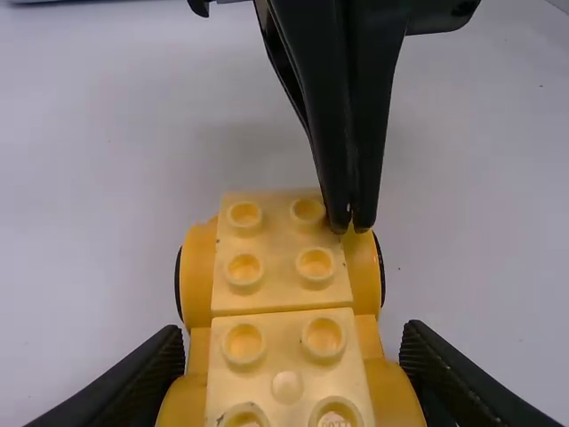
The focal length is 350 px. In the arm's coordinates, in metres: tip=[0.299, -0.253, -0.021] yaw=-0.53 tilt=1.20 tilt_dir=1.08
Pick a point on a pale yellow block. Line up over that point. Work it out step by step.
Pale yellow block: at (279, 365)
Spot straight below the gripper: (293, 342)
Error right in the picture ≈ -0.001 m
Error up in the picture ≈ -0.014 m
Picture right, in the arm's axes = (cos(yaw), sin(yaw)) = (cos(-0.53), sin(-0.53)) = (0.863, -0.506)
Picture up, in the arm's axes = (-sin(yaw), cos(yaw)) = (0.506, 0.863)
Move = error right × picture right + error up × picture up = -0.001 × (0.863, -0.506) + (-0.014) × (0.506, 0.863) = (-0.008, -0.012) m
New position = tip + move = (0.299, -0.253) + (-0.008, -0.012) = (0.291, -0.265) m
Length of the move = √((-0.008)² + (-0.012)²) = 0.014 m
Lined up before moving (within 0.02 m)? 0.014 < 0.02, so yes
